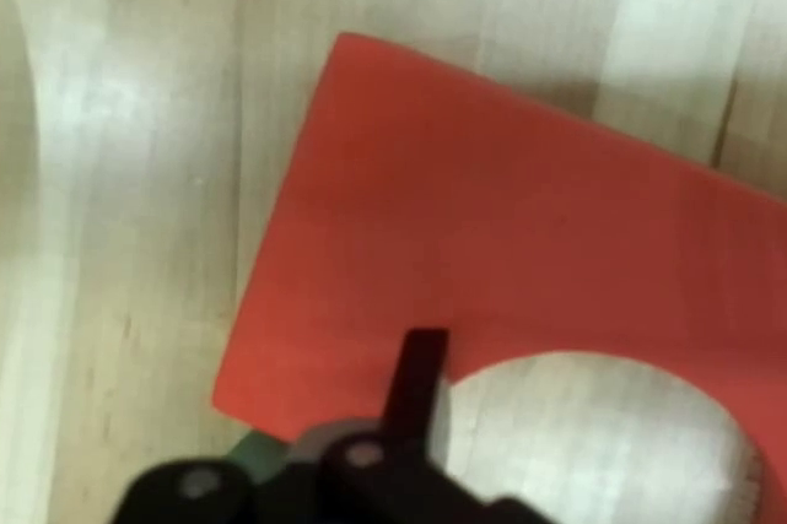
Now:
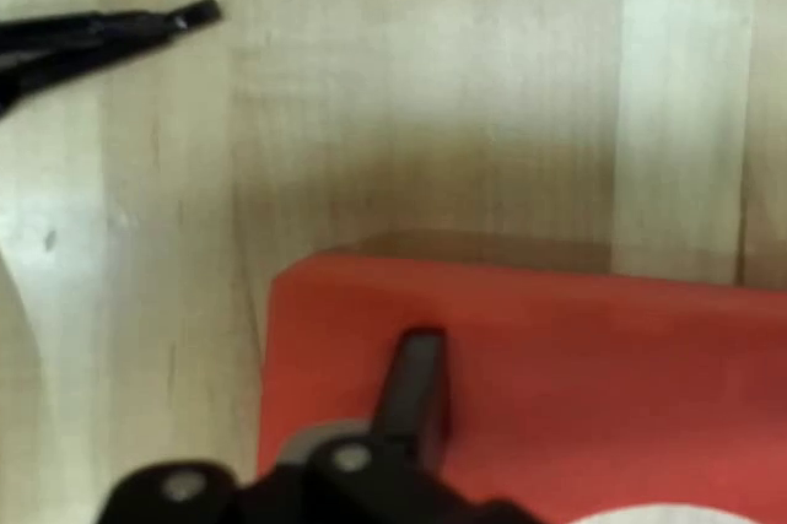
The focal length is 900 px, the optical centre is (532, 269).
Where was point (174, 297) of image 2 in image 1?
[168, 72]
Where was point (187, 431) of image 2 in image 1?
[158, 204]
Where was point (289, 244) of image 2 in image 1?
[283, 41]
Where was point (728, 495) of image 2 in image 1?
[647, 352]
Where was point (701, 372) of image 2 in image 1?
[643, 224]
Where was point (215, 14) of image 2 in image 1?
out of view
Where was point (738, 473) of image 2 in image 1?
[660, 332]
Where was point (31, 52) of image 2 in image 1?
out of view
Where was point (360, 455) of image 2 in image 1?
on the gripper
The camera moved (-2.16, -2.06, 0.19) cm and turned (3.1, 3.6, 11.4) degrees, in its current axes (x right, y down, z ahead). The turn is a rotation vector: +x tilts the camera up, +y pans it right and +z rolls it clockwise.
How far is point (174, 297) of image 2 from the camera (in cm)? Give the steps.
Match in image 1: (168, 72)
Lens distortion: small
Corrected for the turn = (168, 72) rotated by (-3.1, -3.6, -11.4) degrees = (76, 200)
Disparity in x = 76 - 174 = -98 px
Pixels from centre = 76 - 532 = -456 px
Depth = (focal length * move right - pixels from centre * move ahead) / disparity = (900 * (-2.16) - (-456) * 0.19) / (-98) = (-1944 - (-86.64)) / (-98) = -1857.36 / (-98) = 19.0 cm
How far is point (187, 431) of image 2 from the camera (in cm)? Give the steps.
Match in image 1: (158, 204)
Lens distortion: small
Corrected for the turn = (158, 204) rotated by (-3.1, -3.6, -11.4) degrees = (89, 334)
Disparity in x = 89 - 187 = -98 px
Pixels from centre = 89 - 532 = -443 px
Depth = (focal length * move right - pixels from centre * move ahead) / disparity = (900 * (-2.16) - (-443) * 0.19) / (-98) = (-1944 - (-84.17)) / (-98) = -1859.83 / (-98) = 19.0 cm
